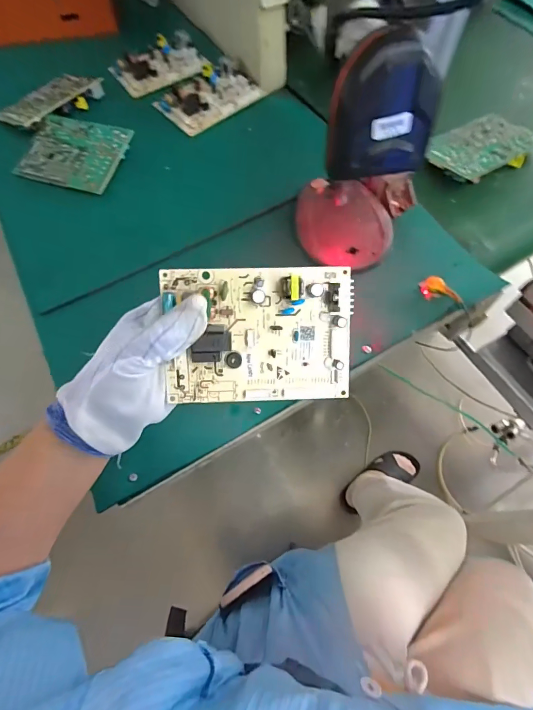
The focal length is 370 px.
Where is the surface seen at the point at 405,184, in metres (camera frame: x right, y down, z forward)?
(0.164, -0.202, 0.441)

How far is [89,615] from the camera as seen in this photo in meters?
1.244

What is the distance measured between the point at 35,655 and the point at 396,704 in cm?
32.7

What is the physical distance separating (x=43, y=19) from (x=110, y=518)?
4.481 ft

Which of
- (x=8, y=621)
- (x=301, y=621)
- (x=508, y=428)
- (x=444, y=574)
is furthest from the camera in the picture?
(x=508, y=428)

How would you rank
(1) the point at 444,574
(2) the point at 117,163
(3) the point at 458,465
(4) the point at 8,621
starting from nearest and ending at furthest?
(4) the point at 8,621 < (2) the point at 117,163 < (1) the point at 444,574 < (3) the point at 458,465

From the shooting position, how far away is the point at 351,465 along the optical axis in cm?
108.4

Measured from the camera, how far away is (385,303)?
1.321 ft

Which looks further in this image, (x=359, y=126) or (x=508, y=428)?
(x=508, y=428)

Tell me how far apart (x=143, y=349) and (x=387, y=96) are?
229 millimetres

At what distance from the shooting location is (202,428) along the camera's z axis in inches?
13.59

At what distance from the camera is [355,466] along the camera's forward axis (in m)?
1.078

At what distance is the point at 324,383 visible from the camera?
0.292 metres

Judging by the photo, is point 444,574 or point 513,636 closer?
point 513,636

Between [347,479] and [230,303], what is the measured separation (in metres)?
0.941

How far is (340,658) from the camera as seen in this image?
379mm

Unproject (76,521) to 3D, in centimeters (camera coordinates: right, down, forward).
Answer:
(-64.1, 56.2, 126.1)

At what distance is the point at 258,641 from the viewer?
400 mm

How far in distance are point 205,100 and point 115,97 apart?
5.88 inches

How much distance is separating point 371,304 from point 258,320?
175mm

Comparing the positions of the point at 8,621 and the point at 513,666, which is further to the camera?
the point at 513,666

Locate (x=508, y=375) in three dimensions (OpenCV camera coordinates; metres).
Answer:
(0.313, 0.026, 0.484)

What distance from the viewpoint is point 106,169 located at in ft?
1.558
